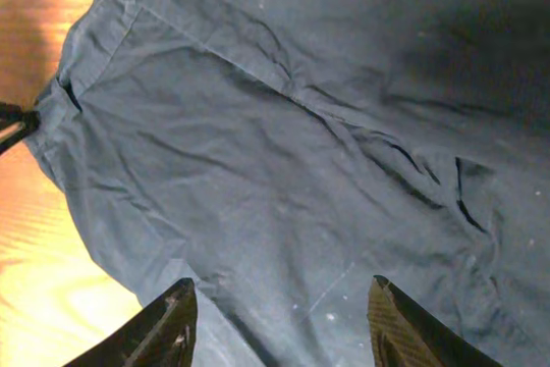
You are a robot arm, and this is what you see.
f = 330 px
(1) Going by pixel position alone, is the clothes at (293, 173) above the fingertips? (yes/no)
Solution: Yes.
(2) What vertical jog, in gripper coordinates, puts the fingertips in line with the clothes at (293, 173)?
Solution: It's 1.1 in down.
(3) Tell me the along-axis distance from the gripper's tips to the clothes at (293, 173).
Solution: I'd say 6.3 in.
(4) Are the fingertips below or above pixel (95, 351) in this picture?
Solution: In the picture, the fingertips are above pixel (95, 351).
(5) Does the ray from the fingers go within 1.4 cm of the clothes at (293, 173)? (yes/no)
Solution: No
